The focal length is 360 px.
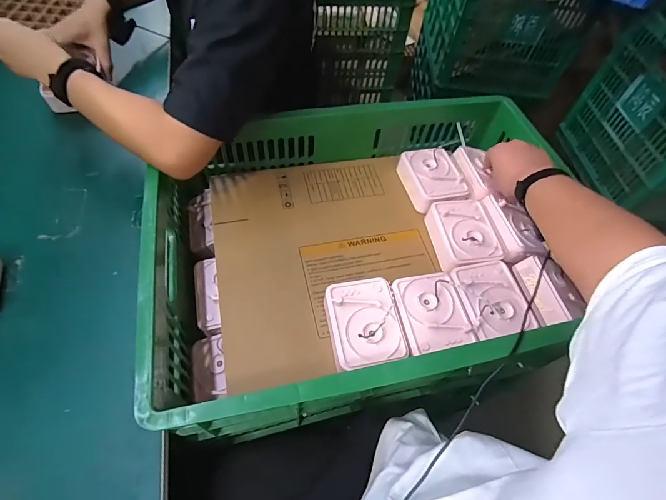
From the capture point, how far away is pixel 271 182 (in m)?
0.687

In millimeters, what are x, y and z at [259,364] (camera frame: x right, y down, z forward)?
(-103, 161, 512)

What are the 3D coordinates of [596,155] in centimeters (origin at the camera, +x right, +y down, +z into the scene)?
(86.7, -31.2, 119.8)

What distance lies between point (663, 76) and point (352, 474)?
1.242 meters

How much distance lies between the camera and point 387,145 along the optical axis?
2.403 ft

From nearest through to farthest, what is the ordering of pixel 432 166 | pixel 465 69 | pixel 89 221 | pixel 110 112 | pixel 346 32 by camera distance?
pixel 110 112, pixel 89 221, pixel 432 166, pixel 346 32, pixel 465 69

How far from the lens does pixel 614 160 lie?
1.129m

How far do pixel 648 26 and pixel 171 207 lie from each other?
1.290m

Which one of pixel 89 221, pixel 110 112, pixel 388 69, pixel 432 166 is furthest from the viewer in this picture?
pixel 388 69

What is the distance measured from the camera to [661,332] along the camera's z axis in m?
0.249

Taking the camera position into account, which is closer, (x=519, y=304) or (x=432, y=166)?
(x=519, y=304)

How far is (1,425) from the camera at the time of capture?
0.404 m

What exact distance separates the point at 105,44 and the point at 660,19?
1.328 meters

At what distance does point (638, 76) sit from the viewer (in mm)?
1038

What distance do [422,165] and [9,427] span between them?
69.3 centimetres

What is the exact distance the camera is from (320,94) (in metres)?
1.165

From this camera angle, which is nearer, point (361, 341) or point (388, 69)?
point (361, 341)

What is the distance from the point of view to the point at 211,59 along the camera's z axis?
48.3 centimetres

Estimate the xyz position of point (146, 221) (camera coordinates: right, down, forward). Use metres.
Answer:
(-0.250, -0.038, 0.488)

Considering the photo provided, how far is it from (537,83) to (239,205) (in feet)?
4.323

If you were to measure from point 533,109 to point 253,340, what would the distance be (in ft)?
4.777

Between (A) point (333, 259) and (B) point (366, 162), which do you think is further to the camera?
(B) point (366, 162)

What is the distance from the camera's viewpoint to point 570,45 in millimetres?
1284
